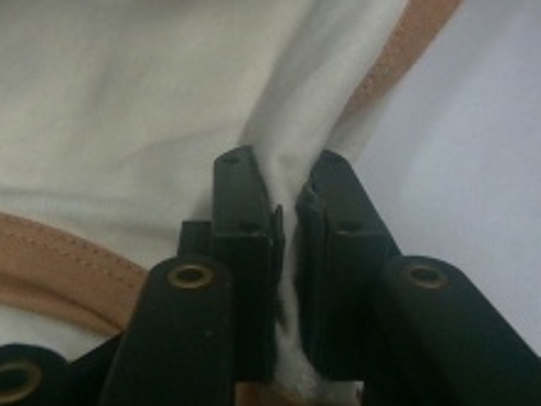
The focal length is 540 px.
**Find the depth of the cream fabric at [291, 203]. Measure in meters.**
About 0.093 meters.

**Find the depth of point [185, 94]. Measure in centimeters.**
About 11.8 centimeters.

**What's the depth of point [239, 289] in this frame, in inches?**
About 3.1 inches.

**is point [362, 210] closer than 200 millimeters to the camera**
Yes.

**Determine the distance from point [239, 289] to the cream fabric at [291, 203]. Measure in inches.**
About 0.8 inches.

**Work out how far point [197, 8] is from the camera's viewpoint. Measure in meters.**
About 0.133 meters.

